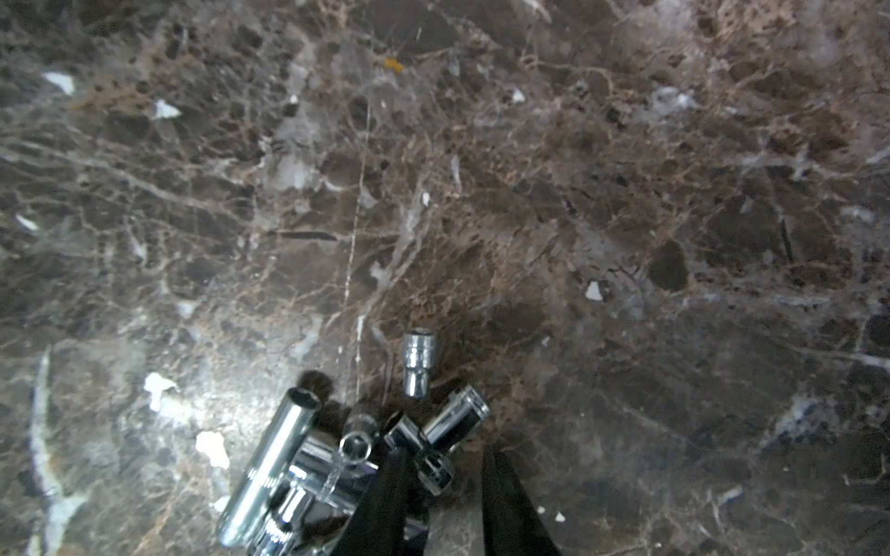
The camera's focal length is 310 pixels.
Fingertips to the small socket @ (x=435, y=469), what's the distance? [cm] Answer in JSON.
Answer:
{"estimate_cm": 0.9}
